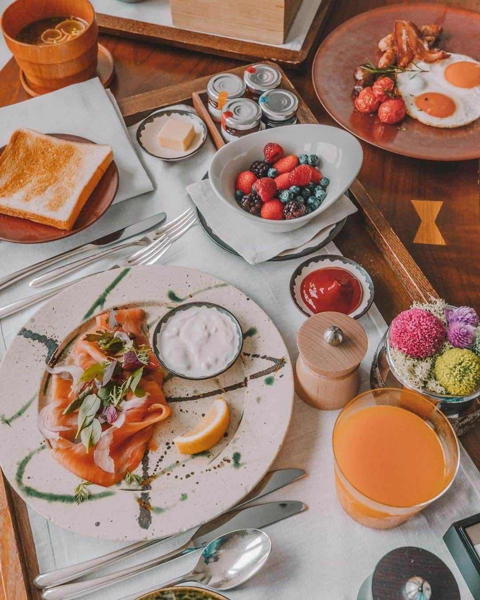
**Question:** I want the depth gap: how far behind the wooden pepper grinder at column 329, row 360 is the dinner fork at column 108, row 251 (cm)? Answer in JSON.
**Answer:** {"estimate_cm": 13.2}

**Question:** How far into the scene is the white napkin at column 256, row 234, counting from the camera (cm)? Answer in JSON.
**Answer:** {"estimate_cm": 71.4}

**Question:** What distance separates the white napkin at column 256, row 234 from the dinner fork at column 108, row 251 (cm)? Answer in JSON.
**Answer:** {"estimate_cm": 13.5}

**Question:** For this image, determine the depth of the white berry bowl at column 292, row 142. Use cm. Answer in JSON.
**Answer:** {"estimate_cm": 74.2}

